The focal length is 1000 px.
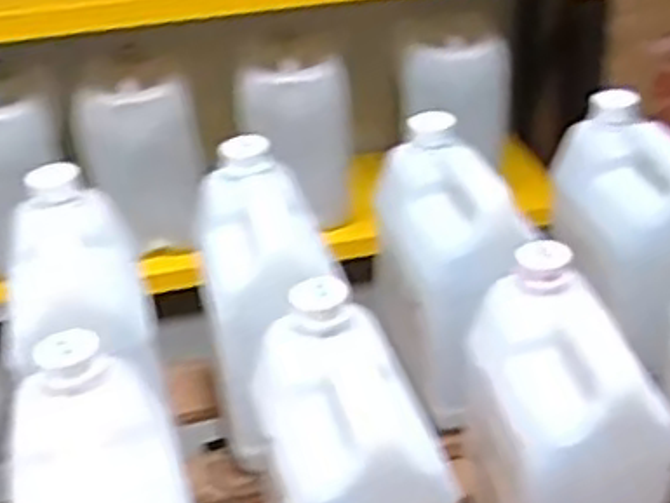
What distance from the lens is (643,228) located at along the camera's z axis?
1019mm

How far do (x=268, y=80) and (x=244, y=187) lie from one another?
1.307m

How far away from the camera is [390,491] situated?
0.690 meters

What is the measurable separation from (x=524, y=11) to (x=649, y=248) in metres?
1.669

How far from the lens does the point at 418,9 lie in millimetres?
2373

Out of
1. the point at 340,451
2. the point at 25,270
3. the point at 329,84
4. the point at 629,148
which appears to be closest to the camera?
the point at 340,451

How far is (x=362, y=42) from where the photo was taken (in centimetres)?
241.7

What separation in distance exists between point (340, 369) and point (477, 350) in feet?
0.528

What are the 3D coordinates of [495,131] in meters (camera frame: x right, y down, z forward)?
(0.374, -0.280, 2.327)

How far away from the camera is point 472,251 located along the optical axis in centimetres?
95.7

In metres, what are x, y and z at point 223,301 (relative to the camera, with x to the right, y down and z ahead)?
(-0.106, 0.049, 0.962)

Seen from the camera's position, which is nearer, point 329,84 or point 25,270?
point 25,270

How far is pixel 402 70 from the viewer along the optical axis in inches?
96.49

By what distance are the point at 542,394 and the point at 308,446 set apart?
196mm

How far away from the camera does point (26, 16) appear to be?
2111 mm

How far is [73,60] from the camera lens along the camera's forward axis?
2.261m

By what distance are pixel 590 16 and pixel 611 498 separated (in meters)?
1.739

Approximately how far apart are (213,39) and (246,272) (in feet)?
5.002

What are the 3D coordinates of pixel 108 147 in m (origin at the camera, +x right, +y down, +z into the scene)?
(-0.463, -0.212, 2.118)

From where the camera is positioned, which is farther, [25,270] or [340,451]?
[25,270]

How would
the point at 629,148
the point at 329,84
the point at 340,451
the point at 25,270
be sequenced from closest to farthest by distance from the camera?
the point at 340,451 < the point at 25,270 < the point at 629,148 < the point at 329,84

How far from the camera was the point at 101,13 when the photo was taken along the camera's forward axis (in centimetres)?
220.3
